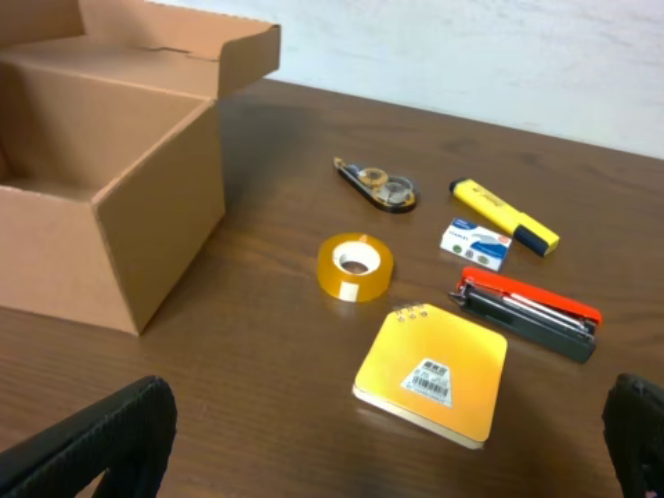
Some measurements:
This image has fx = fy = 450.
- Tell me which is closer to the gripper: the yellow spiral notebook or the box seen at (x=472, y=241).
- the yellow spiral notebook
